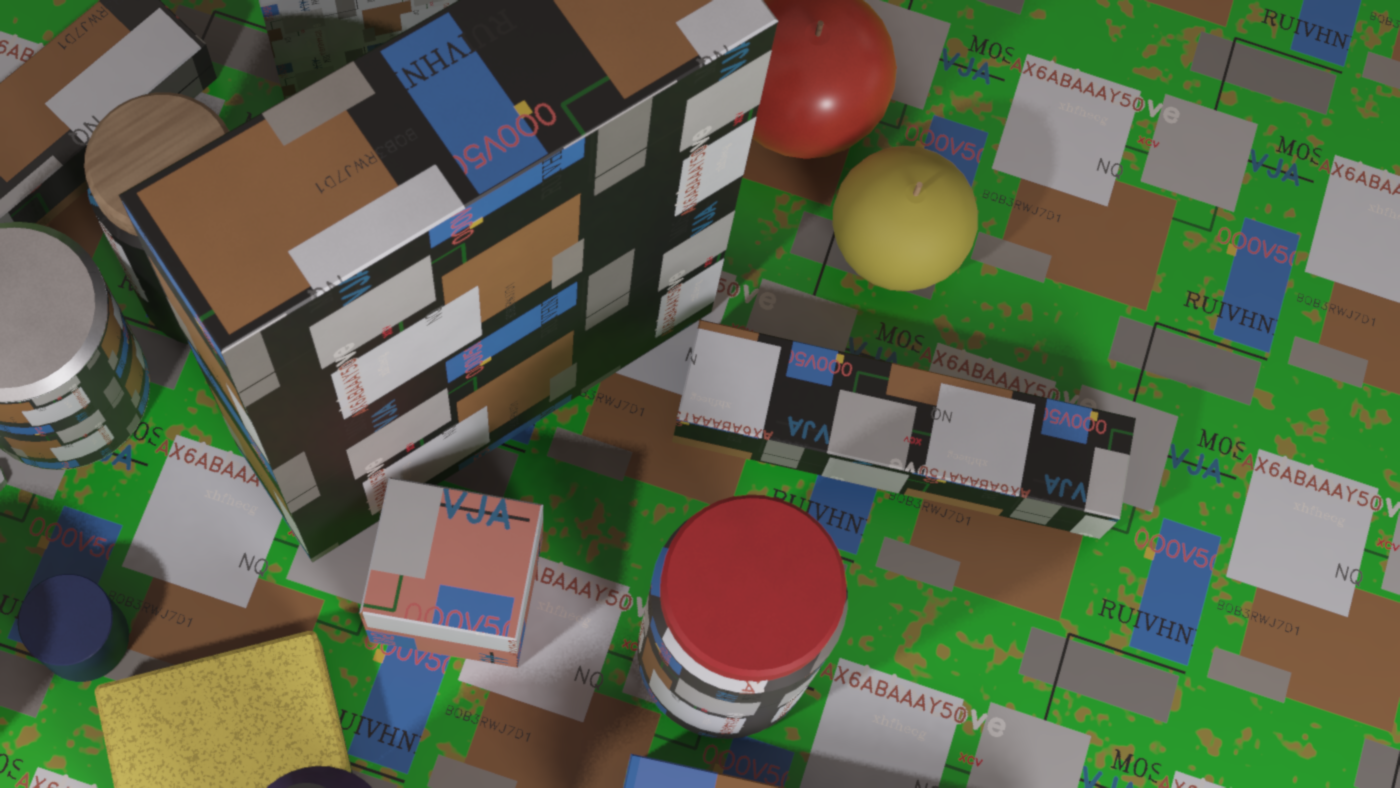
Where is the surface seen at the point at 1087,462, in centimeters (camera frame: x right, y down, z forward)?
(16.6, 2.9, 96.0)

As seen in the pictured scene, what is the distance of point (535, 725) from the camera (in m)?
0.95

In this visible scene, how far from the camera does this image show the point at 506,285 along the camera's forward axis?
795 mm

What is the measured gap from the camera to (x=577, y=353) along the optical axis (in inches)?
36.61

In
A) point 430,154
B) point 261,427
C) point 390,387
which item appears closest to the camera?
point 430,154

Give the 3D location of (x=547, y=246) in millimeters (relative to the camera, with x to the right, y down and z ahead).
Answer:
(-53, -52, 786)

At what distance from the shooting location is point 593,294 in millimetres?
870

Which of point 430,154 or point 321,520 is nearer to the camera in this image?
point 430,154

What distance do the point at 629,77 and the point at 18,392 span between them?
0.30m

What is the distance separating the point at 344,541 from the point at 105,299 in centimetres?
15.3

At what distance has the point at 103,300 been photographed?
878 millimetres

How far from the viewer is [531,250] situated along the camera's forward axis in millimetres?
779

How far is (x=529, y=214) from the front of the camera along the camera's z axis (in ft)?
2.44

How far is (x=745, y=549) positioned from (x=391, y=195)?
0.21 metres

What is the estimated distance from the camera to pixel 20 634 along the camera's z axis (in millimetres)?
905

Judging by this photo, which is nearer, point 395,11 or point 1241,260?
point 395,11

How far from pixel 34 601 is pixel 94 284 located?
0.442ft
